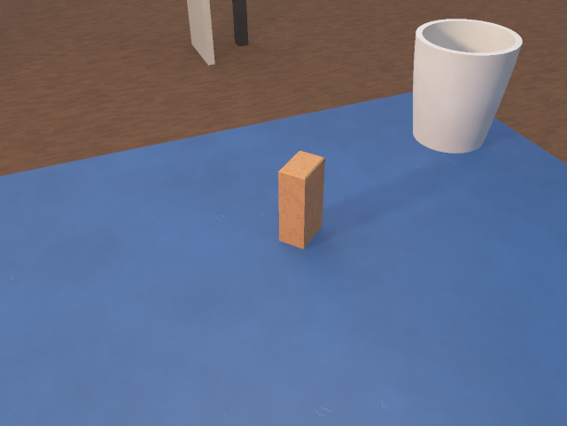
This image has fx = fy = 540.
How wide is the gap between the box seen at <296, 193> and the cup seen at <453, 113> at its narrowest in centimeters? 12.6
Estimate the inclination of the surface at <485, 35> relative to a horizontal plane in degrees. 87
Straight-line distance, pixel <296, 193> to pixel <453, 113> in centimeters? 15.8
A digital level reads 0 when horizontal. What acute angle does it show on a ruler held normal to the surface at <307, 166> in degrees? 89
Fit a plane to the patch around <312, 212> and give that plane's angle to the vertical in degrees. 0
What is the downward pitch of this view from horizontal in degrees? 38
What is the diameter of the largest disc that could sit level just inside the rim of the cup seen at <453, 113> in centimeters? 6.5
